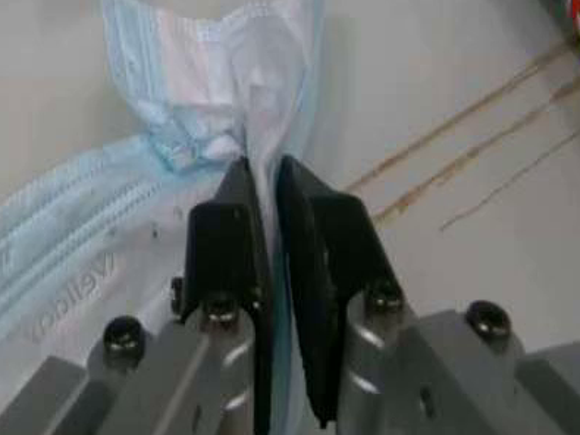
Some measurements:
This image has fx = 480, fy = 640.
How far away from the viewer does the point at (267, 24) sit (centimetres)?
~15.1 cm
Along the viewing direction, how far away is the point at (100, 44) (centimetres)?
~16.4 cm
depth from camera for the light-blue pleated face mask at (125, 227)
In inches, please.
~5.2 in
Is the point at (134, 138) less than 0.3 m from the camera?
yes
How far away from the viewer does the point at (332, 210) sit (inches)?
~4.3 in
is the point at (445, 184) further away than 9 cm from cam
yes
